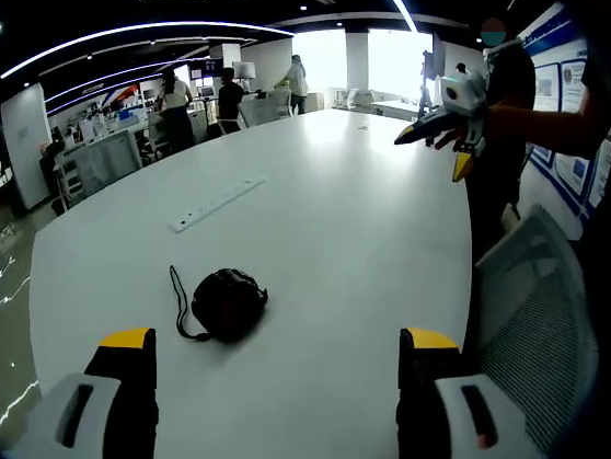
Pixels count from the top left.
<question>Not the pixel distance, the real one: how far is the surface at <342, 89> from the surface at <370, 301> (cm)?</question>
<answer>594.6</answer>
<question>Is the surface at <194, 82> less than 410 centimetres out from the lens? True or false?</question>
<answer>true</answer>
<question>Report the depth value at the surface at <342, 89>. In cm, please.</question>
<answer>497.5</answer>
<question>Find the distance between the tape measure seen at <230, 302> and the surface at <352, 133>. In cm, please.</question>
<answer>116.0</answer>
<question>What depth does the camera see the surface at <370, 301> at (cm)?</question>
<answer>32.5</answer>
